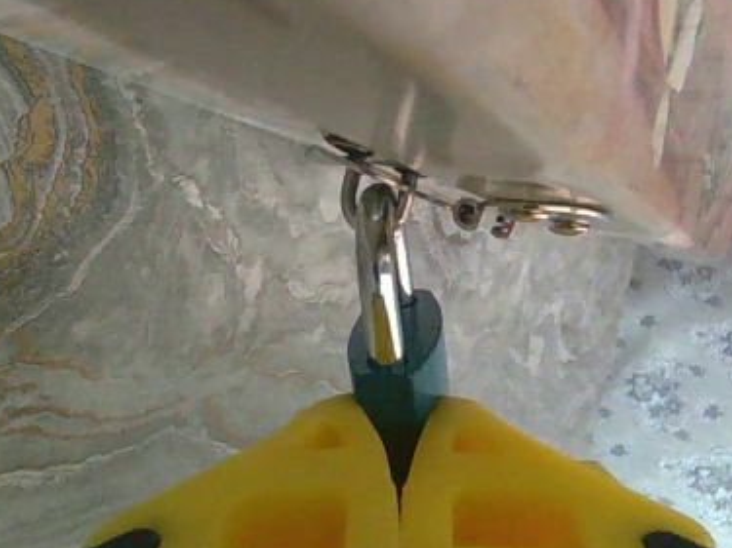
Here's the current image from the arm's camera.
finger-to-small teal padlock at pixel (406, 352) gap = 0.5 inches
